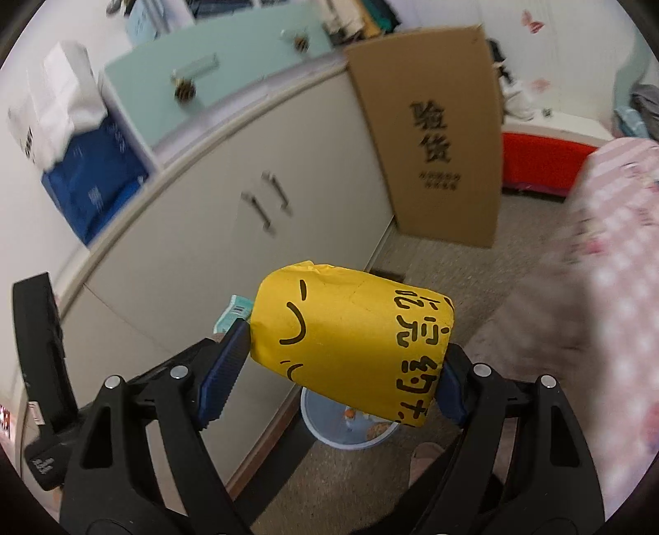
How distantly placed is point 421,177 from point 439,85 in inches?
13.94

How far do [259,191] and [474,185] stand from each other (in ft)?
2.255

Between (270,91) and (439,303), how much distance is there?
27.99 inches

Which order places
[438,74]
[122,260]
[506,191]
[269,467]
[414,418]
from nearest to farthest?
[414,418]
[122,260]
[438,74]
[269,467]
[506,191]

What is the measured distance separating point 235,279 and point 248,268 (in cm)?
4.0

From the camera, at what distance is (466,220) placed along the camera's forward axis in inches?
34.18

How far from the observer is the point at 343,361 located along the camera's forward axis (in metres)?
0.090

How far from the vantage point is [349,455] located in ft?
1.903

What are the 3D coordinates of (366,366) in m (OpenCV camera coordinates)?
(0.013, 0.042, 0.087)

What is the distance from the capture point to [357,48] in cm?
56.8

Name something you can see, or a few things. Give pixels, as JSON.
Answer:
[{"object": "pink checked bench", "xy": [618, 255]}]

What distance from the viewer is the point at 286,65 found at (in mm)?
589

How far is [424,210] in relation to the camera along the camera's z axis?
954 mm

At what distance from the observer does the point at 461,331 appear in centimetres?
73.2

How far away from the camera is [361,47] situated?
562 millimetres

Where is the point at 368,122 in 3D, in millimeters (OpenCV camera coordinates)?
(133, -466, 817)

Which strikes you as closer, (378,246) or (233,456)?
(233,456)
